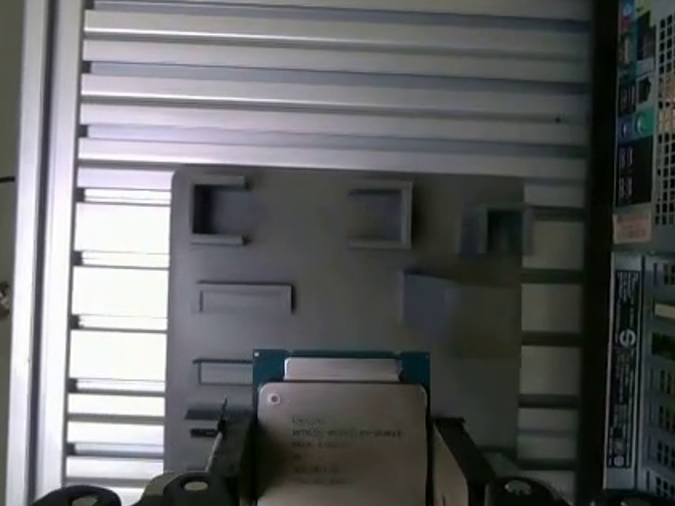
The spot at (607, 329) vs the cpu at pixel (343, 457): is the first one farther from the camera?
yes
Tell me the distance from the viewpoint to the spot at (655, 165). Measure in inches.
Depth: 13.7 in.
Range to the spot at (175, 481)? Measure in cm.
Close to 11.5 cm.
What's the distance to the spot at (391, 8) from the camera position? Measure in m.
Roughly 0.396 m from the viewpoint.
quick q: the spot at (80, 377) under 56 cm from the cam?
yes
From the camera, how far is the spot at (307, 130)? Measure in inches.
Roughly 15.5 in from the viewpoint.
